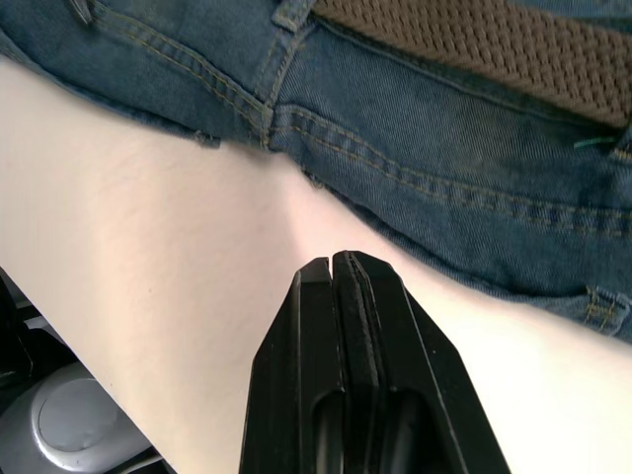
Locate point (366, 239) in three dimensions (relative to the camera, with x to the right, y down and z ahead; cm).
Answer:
(2.5, 0.3, 19.3)

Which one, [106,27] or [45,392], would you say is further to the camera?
[45,392]

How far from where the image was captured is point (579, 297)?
16.4 cm

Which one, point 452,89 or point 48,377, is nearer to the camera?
point 452,89

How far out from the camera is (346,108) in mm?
177

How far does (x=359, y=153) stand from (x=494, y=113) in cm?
6.2

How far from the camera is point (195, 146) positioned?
0.199 metres

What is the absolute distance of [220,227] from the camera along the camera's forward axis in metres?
0.189

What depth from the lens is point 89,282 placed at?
0.599ft

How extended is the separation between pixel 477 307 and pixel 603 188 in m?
0.074

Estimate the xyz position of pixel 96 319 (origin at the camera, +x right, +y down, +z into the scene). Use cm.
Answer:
(-10.3, 4.1, 17.9)

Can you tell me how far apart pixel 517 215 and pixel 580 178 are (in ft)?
0.092

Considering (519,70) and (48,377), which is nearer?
(519,70)

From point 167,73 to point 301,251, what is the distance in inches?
4.30

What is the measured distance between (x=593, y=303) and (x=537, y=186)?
2.21 inches

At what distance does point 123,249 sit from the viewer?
0.187 m

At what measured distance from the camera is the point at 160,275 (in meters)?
0.184

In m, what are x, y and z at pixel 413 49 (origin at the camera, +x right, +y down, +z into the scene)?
(0.042, -0.079, 0.164)

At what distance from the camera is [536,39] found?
0.148m

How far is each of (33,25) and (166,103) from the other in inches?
3.09

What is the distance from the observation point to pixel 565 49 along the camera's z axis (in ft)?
0.476
